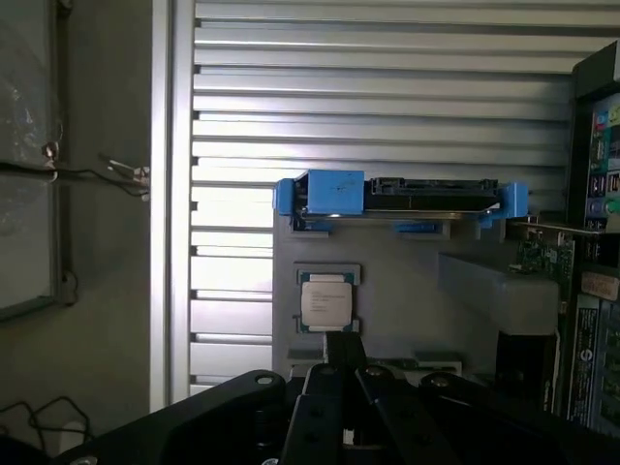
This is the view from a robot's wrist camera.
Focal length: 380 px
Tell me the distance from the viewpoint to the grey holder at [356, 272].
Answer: ~32.2 cm
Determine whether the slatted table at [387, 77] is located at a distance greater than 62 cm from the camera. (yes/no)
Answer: no
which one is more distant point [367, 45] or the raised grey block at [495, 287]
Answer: point [367, 45]
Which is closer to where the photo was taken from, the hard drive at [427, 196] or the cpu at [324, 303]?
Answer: the hard drive
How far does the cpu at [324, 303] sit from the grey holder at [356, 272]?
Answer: ~3.7 cm
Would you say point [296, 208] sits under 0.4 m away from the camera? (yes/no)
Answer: yes
